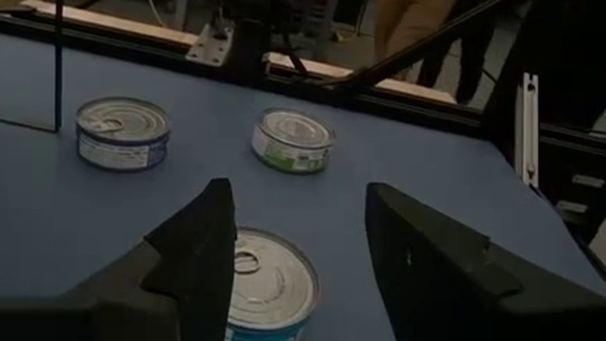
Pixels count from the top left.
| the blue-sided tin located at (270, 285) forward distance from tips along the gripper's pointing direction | 13.8 cm |
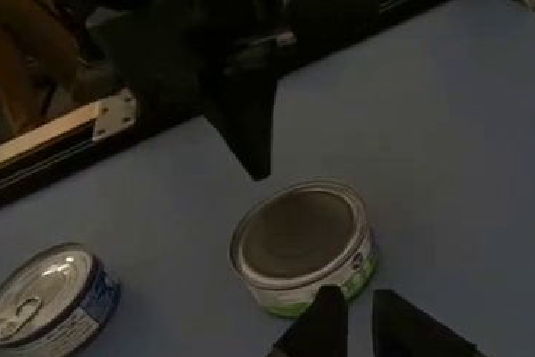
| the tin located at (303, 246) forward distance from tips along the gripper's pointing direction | 13.8 cm |
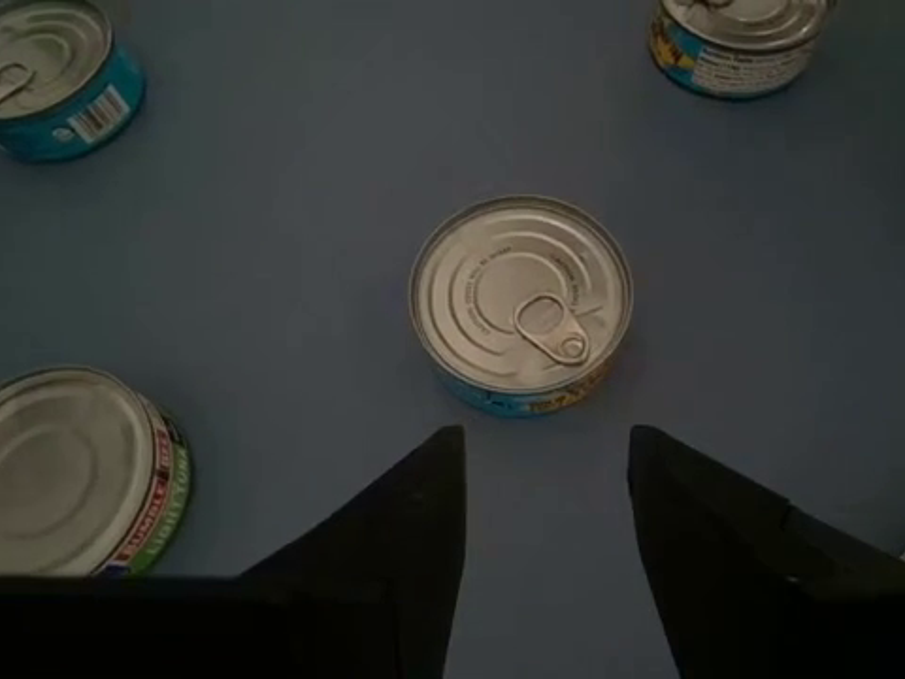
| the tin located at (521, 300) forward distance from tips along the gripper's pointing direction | 13.0 cm |
